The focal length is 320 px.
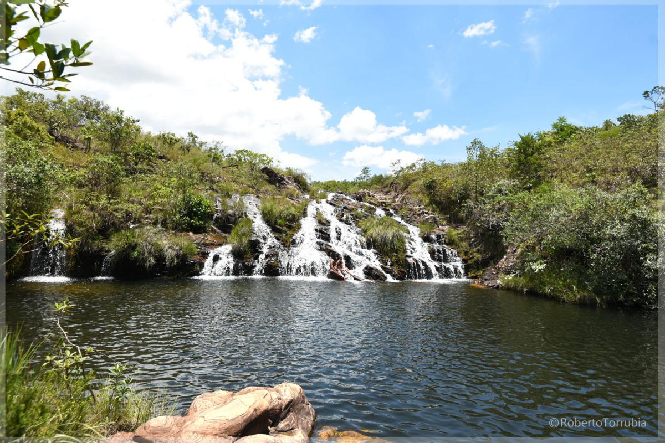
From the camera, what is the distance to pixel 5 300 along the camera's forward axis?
15.9 metres

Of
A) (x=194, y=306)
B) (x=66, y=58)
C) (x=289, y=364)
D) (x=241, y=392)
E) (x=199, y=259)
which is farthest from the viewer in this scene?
(x=199, y=259)

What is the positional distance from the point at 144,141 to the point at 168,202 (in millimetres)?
18212

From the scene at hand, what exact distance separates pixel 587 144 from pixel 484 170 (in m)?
13.5

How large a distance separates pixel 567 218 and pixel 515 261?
267 inches

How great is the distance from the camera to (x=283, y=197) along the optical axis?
40.2 m

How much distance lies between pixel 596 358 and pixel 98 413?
14549 millimetres

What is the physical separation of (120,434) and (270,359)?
5390 mm

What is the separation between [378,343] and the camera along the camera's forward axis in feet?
40.4

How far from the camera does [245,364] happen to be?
992 centimetres

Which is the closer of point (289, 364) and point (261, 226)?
point (289, 364)

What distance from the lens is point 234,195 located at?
125 feet

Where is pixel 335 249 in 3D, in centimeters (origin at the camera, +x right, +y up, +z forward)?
(30, -279, 3145)

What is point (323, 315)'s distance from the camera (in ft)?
51.5

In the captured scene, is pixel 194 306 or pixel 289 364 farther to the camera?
pixel 194 306

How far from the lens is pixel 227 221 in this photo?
33.4 metres

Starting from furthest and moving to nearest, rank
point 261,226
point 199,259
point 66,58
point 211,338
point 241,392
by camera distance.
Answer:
point 261,226
point 199,259
point 211,338
point 241,392
point 66,58

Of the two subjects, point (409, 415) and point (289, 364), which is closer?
point (409, 415)

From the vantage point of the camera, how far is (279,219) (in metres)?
35.2

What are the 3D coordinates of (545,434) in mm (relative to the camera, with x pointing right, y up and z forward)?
(4667, -4667, 6906)

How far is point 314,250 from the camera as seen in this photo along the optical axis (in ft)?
104

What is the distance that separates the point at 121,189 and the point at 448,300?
98.2ft

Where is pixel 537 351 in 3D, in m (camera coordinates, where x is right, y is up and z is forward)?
(7.60, -4.83, 11.67)
